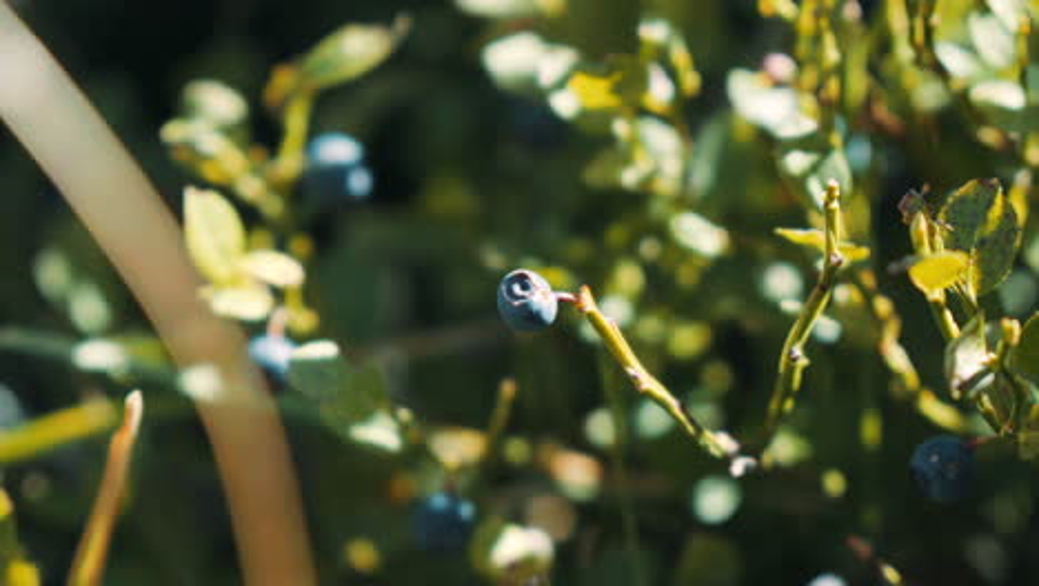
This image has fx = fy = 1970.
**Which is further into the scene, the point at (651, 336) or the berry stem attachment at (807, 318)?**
the point at (651, 336)

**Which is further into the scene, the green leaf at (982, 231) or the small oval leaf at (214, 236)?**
the small oval leaf

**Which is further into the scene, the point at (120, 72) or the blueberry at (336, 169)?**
the point at (120, 72)

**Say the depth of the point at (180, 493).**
approximately 10.5in

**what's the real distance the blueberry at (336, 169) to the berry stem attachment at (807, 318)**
approximately 3.0in

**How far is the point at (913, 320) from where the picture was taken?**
approximately 9.2in

